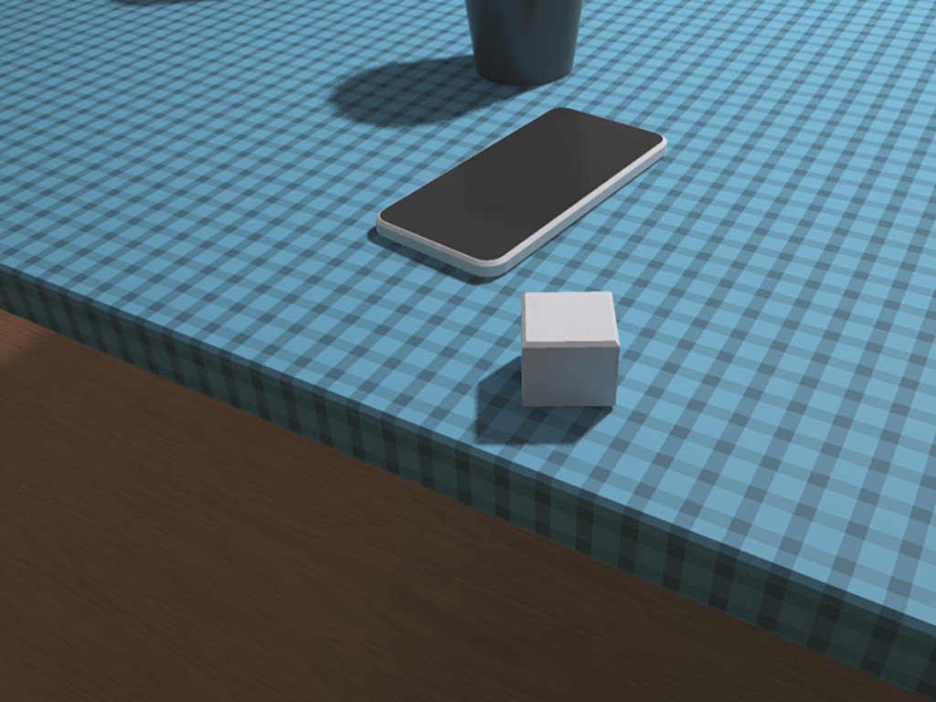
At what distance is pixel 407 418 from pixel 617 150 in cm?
20.3

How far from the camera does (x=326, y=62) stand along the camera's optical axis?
0.586 metres

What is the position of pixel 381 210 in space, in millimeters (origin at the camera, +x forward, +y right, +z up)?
(423, -39, 63)

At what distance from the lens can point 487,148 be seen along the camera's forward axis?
1.530 ft

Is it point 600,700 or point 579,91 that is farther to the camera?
point 600,700

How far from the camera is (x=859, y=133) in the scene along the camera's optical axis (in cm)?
48.1

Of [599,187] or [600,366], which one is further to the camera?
[599,187]

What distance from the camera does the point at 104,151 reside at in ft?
1.640

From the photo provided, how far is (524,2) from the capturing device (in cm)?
50.9

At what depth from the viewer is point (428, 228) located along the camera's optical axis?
16.10 inches

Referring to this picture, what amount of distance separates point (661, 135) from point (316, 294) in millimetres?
197

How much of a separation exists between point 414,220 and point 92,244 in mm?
146

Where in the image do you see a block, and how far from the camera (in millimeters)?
(569, 349), 310 millimeters

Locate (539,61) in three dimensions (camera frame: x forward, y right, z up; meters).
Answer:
(0.535, 0.041, 0.163)

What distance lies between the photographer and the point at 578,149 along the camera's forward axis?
1.514 ft

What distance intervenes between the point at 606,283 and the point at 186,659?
32.73 inches

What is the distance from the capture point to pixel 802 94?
521 millimetres

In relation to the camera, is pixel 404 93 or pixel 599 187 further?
pixel 404 93
